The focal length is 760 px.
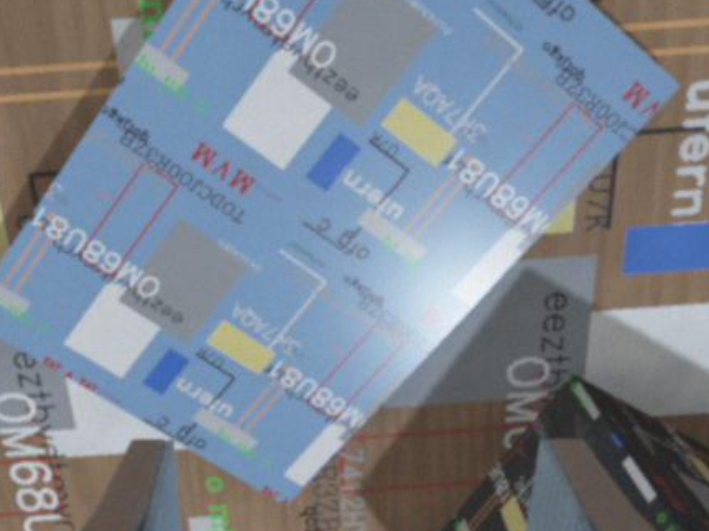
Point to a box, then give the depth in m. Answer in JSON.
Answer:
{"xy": [668, 489], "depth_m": 0.270}

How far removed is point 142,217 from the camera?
0.268m

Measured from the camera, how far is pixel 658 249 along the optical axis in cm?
30.9

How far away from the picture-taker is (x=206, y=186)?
0.266m

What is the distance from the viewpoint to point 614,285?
0.314 meters

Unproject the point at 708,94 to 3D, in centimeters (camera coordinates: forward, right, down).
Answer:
(28.6, 12.8, -6.2)

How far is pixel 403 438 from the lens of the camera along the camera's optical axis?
33.4 centimetres

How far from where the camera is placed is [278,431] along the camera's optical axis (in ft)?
1.017

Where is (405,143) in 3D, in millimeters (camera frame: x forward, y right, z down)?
(267, 18, -43)

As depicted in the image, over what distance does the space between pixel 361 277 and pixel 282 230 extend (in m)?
0.035

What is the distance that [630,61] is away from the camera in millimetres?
264

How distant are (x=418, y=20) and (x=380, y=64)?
1.9 centimetres

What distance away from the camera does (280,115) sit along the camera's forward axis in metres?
0.259

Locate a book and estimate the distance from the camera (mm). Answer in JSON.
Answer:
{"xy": [318, 168], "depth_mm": 268}
